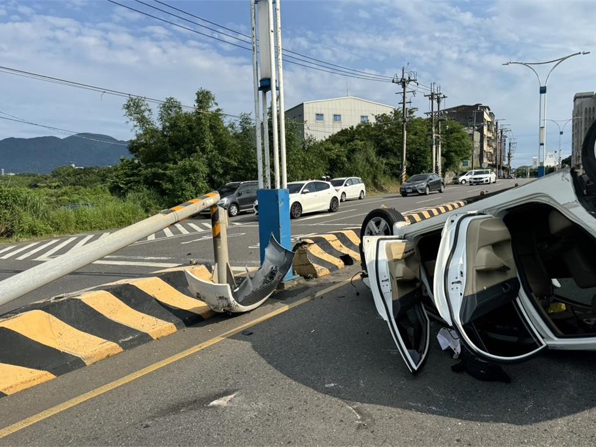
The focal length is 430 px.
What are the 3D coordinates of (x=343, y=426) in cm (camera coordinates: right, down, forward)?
(29, 127, 270)

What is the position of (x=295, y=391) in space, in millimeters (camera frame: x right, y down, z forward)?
(-16, 1241, 3181)

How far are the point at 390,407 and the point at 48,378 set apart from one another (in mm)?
2832

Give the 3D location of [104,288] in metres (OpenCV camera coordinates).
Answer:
(-2.05, 0.69, 4.61)

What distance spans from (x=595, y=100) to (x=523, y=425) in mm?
3208

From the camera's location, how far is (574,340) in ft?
9.58

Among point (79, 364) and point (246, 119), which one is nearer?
point (79, 364)

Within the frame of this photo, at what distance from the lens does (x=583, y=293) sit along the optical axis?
4556mm

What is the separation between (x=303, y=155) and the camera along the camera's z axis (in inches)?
1260

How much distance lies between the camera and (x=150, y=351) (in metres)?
4.16

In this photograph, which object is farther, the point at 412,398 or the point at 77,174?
the point at 77,174

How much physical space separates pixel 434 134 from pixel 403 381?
47917mm

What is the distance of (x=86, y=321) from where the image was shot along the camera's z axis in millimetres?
4197

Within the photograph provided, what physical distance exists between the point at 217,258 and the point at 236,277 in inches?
50.4

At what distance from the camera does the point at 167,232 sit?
1644 centimetres

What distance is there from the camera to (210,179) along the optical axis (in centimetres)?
2792

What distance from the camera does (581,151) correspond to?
300cm

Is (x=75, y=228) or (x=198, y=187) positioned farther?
(x=198, y=187)

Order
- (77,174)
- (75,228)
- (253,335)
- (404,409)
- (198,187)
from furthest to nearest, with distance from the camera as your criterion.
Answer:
1. (77,174)
2. (198,187)
3. (75,228)
4. (253,335)
5. (404,409)

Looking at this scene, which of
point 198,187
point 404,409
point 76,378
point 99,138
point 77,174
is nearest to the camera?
point 404,409

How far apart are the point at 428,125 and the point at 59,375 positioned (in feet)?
177

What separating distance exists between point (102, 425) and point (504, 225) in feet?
10.3

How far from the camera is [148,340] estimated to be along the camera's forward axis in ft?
14.5
